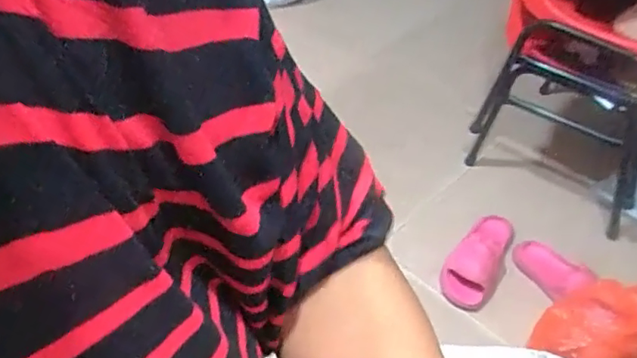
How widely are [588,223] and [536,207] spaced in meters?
0.11

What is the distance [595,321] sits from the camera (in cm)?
93.7

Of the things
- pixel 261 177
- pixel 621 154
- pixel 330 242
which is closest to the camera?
pixel 261 177

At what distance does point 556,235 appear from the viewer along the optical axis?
129.3 cm

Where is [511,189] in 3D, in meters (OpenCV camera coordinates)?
(0.455, 0.024, 1.347)

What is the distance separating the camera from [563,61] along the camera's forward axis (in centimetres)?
115.2

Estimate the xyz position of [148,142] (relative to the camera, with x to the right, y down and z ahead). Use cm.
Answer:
(-4.9, -1.1, 16.4)

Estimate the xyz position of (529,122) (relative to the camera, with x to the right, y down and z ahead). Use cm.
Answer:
(49.4, -13.2, 133.5)

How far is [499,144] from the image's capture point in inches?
55.93

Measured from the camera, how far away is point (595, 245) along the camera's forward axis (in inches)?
49.09

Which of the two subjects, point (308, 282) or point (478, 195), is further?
point (478, 195)

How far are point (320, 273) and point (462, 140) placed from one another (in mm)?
1115

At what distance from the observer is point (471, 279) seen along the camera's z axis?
110.7cm

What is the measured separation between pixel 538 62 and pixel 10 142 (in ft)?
3.79

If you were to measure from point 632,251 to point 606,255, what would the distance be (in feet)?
0.16

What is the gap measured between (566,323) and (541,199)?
1.375 feet

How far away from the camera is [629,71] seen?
1.10 meters

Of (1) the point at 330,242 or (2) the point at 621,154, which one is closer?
(1) the point at 330,242

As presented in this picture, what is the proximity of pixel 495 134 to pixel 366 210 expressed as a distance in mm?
1196

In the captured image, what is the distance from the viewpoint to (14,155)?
133 millimetres

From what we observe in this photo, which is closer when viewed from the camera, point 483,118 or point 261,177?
point 261,177

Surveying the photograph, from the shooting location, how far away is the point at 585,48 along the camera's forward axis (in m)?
1.09

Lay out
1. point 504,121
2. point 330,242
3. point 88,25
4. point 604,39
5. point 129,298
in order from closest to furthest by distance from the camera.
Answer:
point 88,25, point 129,298, point 330,242, point 604,39, point 504,121
